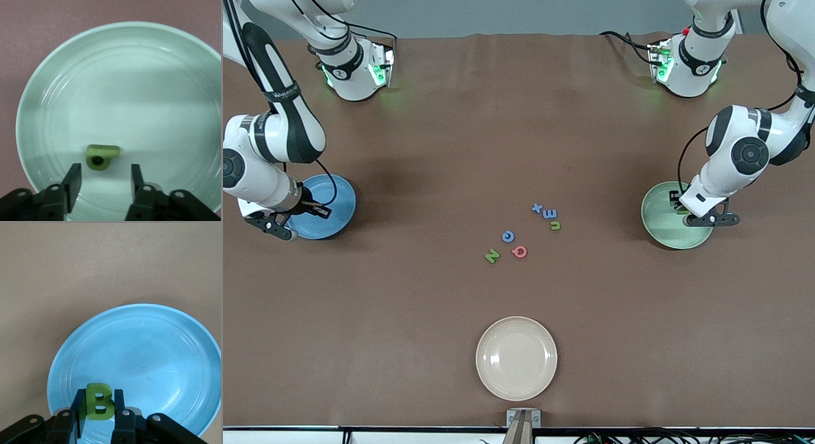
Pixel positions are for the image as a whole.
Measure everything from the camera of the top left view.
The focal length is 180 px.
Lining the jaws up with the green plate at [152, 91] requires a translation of 4.2 cm right and 8.1 cm up.
